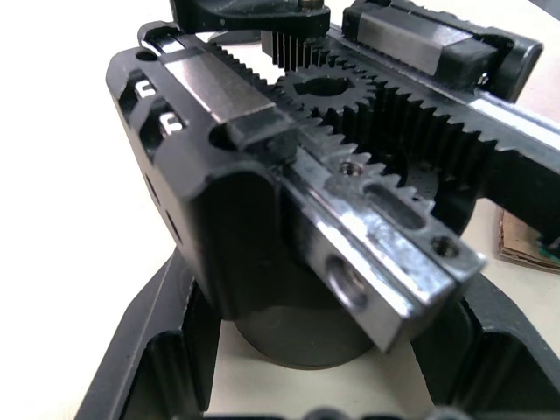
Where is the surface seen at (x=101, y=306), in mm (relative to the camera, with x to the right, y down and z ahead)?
(-47, 26, 92)

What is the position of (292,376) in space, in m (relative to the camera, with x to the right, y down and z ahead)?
(0.003, 0.039, 0.081)

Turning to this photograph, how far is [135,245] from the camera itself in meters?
0.106

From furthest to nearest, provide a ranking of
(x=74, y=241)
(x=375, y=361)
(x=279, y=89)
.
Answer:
(x=74, y=241)
(x=375, y=361)
(x=279, y=89)

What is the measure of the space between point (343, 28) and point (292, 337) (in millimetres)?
65

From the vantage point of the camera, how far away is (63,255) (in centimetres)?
10.4

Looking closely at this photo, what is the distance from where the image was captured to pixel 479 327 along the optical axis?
5.9 cm

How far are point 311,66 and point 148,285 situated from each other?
53 millimetres

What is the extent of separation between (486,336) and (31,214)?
13.4cm

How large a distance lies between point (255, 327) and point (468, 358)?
41mm

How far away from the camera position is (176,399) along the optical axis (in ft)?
0.208

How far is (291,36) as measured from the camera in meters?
0.071

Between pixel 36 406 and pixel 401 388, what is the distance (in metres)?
0.082

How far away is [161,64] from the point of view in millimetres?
60

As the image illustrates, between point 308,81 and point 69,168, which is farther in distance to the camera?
point 69,168

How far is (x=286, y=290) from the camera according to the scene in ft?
0.185

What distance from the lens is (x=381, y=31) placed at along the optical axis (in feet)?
0.213

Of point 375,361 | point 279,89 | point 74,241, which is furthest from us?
point 74,241

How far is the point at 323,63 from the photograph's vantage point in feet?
0.228

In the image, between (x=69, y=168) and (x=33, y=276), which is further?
(x=69, y=168)

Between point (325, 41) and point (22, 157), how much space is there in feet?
0.434

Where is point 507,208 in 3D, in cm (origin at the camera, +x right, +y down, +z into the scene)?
(3.6, 0.0, 5.4)

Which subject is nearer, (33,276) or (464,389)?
(464,389)
